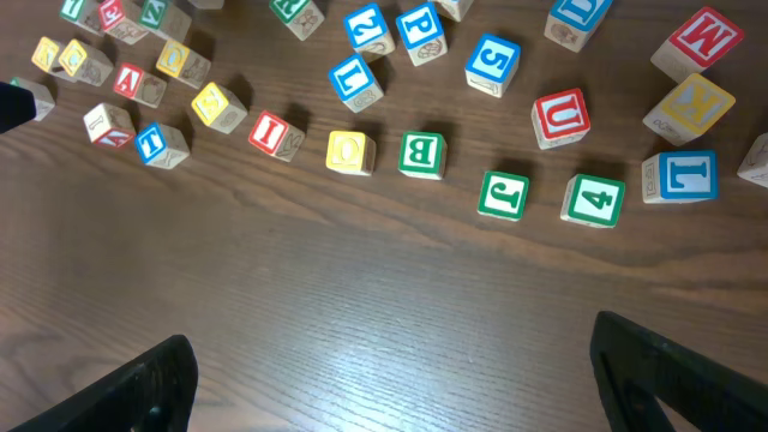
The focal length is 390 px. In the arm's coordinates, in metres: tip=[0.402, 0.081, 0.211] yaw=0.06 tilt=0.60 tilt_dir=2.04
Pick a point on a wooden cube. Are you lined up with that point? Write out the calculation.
Wooden cube: at (276, 137)
Where the gripper would land if lowered straight down: (455, 290)
Offset right in the picture ≈ -0.141 m
Offset up in the picture ≈ 0.125 m
Picture right, in the arm's axes = (cos(yaw), sin(yaw)) = (cos(0.06), sin(0.06)) = (0.998, 0.060)
Picture up, in the arm's axes = (-sin(yaw), cos(yaw)) = (-0.060, 0.998)
Move = offset right × picture right + offset up × picture up = -0.141 × (0.998, 0.060) + 0.125 × (-0.060, 0.998) = (-0.148, 0.116) m
Goal = tip + move = (0.402, 0.081) + (-0.148, 0.116) = (0.254, 0.197) m
Length of the move = √((-0.148)² + 0.116²) = 0.188 m
Lined up (within 0.02 m)? 0.188 ≥ 0.02, so no
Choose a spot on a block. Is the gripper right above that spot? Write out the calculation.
Block: at (697, 46)
Where the gripper would land if lowered straight down: (455, 290)
Offset right in the picture ≈ 0.157 m
Offset up in the picture ≈ 0.158 m
Picture right, in the arm's axes = (cos(yaw), sin(yaw)) = (cos(0.06), sin(0.06)) = (0.998, 0.060)
Picture up, in the arm's axes = (-sin(yaw), cos(yaw)) = (-0.060, 0.998)
Move = offset right × picture right + offset up × picture up = 0.157 × (0.998, 0.060) + 0.158 × (-0.060, 0.998) = (0.147, 0.167) m
Goal = tip + move = (0.402, 0.081) + (0.147, 0.167) = (0.549, 0.248) m
Length of the move = √(0.147² + 0.167²) = 0.222 m
Lined up (within 0.02 m)? 0.222 ≥ 0.02, so no
